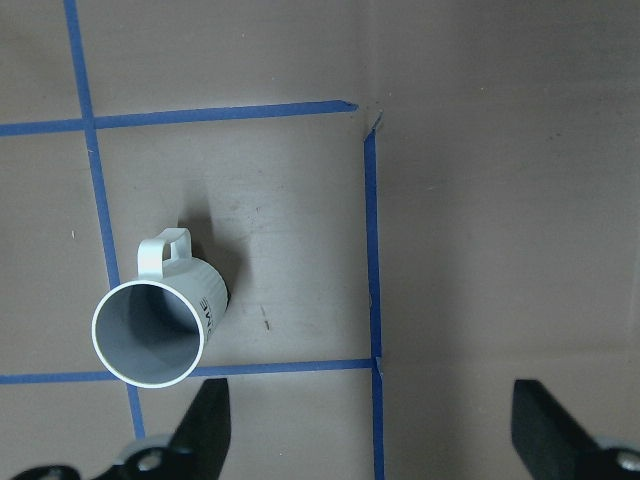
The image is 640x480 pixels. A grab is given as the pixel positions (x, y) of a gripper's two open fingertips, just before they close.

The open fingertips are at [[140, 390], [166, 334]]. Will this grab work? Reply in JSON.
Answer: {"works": true}

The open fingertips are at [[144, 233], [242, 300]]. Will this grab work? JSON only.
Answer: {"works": false, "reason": "slips"}

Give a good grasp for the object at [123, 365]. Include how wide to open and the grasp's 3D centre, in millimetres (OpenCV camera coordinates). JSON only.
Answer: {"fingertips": [[109, 287], [222, 319]], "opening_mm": 90, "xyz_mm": [-126, 50, 364]}

